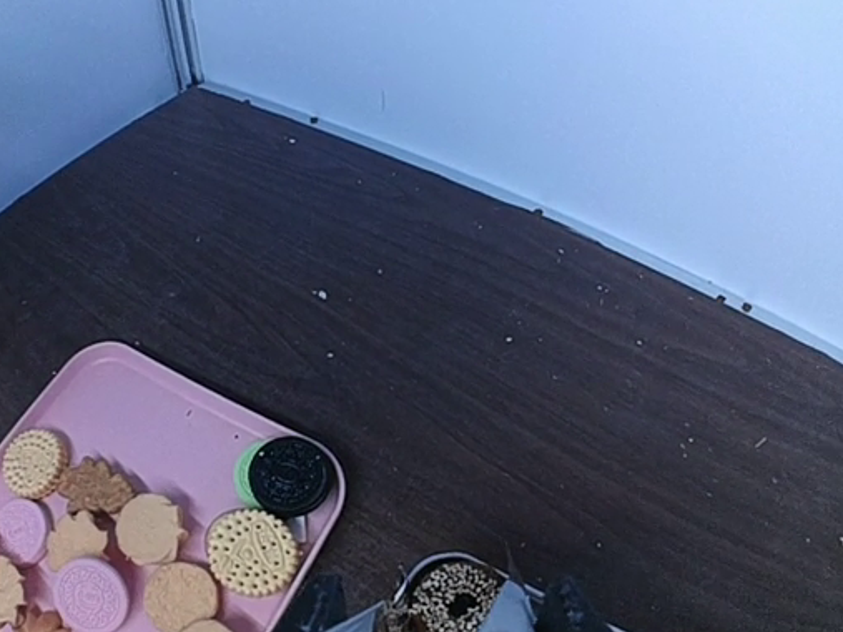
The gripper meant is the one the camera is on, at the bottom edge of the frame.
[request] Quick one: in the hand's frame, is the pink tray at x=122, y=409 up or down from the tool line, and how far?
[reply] 111 mm down.
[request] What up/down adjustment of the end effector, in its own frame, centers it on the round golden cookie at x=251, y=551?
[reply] 137 mm down.
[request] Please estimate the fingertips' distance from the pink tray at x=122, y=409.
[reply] Approx. 312 mm.
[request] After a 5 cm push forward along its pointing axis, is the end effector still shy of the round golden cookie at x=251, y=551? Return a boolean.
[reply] True
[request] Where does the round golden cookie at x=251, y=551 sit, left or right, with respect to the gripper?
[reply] Left.
